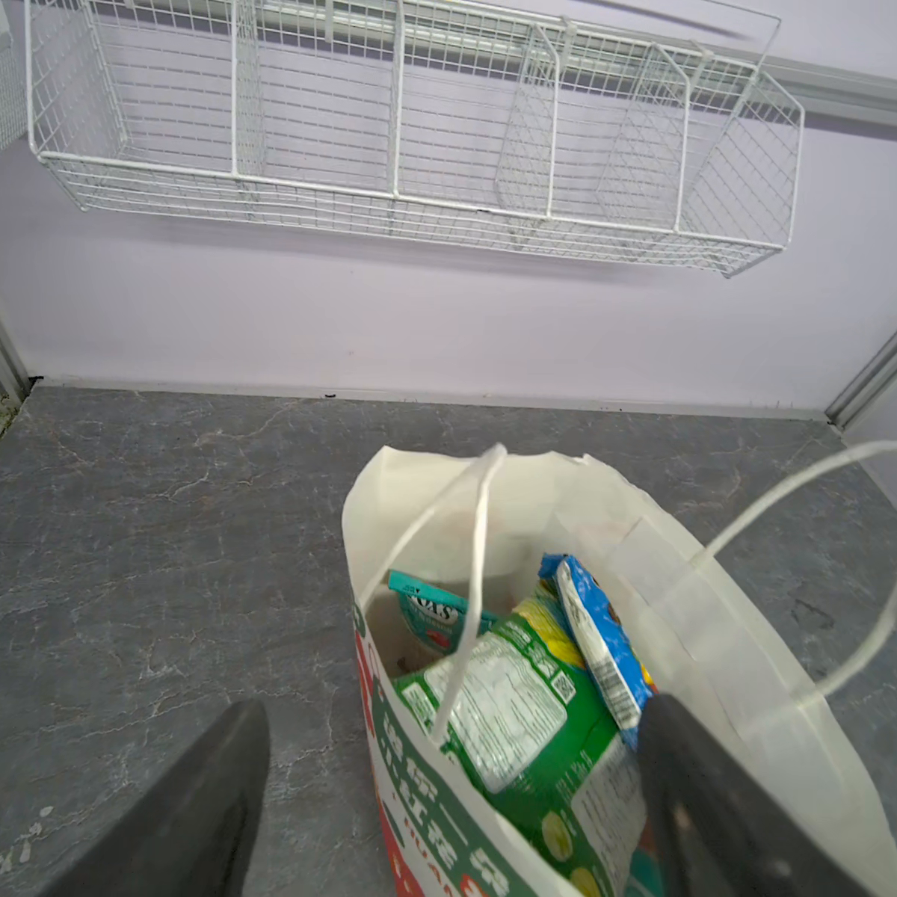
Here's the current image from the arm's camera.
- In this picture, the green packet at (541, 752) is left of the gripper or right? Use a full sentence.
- Relative to my fingers, the green packet at (541, 752) is on my right.
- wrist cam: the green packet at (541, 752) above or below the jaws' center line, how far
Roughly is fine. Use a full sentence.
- Viewed through the wrist-mounted camera, the green packet at (541, 752) is displaced vertically from the gripper's boresight by 14 centimetres down.
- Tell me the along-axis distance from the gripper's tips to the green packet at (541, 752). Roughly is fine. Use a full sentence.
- To be level with the green packet at (541, 752), the gripper must still advance 9 centimetres.
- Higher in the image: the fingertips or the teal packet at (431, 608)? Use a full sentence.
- The teal packet at (431, 608) is higher in the image.
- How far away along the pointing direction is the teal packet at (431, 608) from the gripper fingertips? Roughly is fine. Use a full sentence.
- The teal packet at (431, 608) lies ahead of the gripper tips, along the gripper axis, by 19 centimetres.
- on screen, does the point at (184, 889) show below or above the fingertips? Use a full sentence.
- The point at (184, 889) appears below the fingertips in the image.
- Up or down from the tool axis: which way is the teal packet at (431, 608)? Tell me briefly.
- The gripper should go down.
